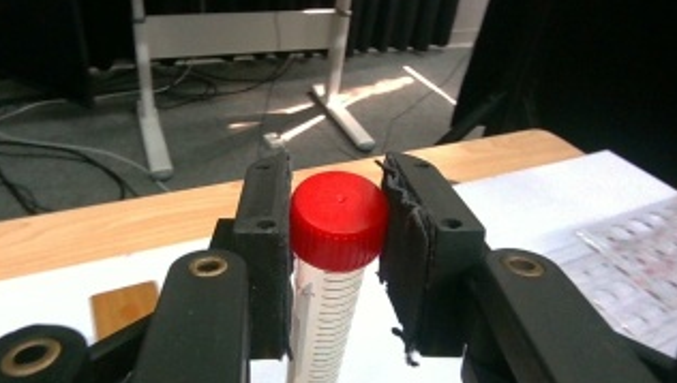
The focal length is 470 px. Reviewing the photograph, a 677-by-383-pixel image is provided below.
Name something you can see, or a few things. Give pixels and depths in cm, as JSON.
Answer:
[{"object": "red-capped tube", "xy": [331, 311], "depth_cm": 9.8}]

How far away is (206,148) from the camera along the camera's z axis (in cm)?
160.0

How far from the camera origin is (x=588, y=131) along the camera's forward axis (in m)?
1.352

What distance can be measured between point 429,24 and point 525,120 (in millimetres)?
1175

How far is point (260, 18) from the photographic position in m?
1.642

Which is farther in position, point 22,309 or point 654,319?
point 654,319

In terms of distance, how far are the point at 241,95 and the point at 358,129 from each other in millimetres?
545

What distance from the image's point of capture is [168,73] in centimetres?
198.6

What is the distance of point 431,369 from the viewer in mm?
336

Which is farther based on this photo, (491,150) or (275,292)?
(491,150)

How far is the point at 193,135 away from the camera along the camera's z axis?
65.07 inches

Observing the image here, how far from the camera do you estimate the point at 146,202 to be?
1.494ft

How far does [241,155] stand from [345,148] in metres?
0.388

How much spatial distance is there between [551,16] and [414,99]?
79.8 cm

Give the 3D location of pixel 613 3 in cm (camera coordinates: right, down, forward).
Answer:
(67.9, -46.9, 120.5)

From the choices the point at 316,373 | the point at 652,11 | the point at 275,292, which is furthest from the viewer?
the point at 652,11

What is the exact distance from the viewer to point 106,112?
170.4 cm

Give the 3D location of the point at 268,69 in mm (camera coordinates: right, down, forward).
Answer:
(-335, -583, 2185)
